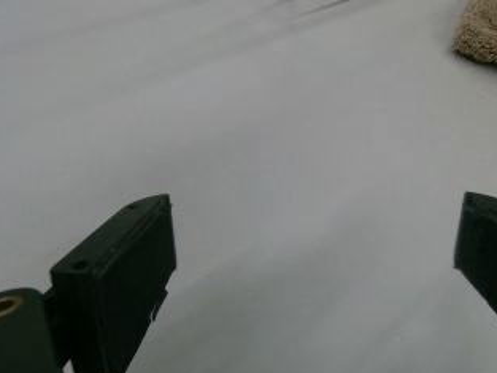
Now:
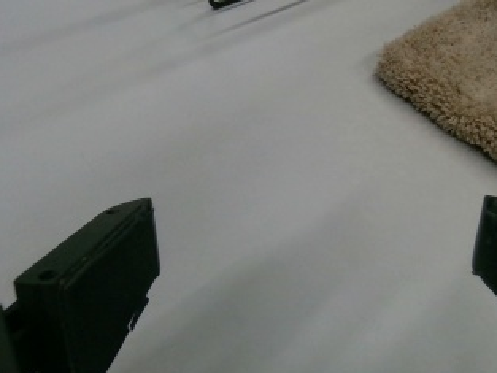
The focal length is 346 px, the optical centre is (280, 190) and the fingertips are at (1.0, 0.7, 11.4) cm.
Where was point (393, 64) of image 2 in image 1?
[476, 36]
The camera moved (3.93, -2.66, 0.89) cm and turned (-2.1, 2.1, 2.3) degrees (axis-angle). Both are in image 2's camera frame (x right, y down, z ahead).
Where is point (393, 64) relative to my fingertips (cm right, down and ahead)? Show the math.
In image 1: (476, 36)
Lens distortion: small
With the camera's turn undone = (476, 36) rotated by (2.1, -2.1, -2.3) degrees = (456, 16)
Disparity in x = 456 - 393 = 63 px
Pixels from centre = 456 - 280 = 176 px
Depth = (focal length × move right - pixels from centre × move ahead) / disparity = (346 × 3.93 - 176 × 0.89) / 63 = (1359.78 - 156.64) / 63 = 1203.14 / 63 = 19.1 cm
Right of the camera = (x - centre x) × depth / focal length = (393 - 280) × 19.1 / 346 = 6.2 cm
Down from the camera = (y - centre y) × depth / focal length = (64 - 190) × 19.1 / 346 = -7.0 cm
Offset = (right, down, depth) - fingertips = (6.2, -7.0, 19.1) - (1.0, 0.7, 11.4) = (5.2, -7.7, 7.7) cm
If I closed now, would that point be between the fingertips? no
